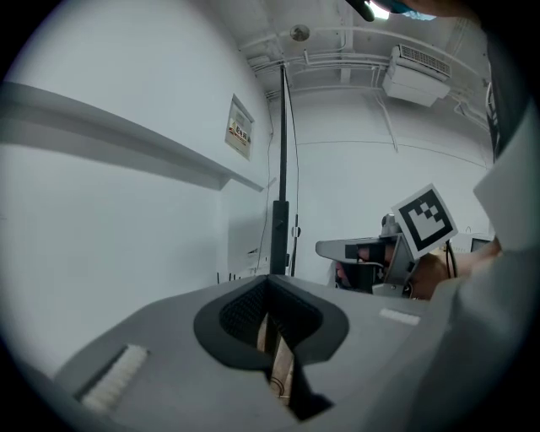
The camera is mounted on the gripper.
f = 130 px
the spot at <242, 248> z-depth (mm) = 1273
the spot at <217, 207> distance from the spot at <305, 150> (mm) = 1345
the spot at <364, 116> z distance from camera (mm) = 1293
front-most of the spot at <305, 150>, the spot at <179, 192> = spot at <179, 192>
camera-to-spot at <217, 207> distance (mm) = 1043
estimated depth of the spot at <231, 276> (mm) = 1080
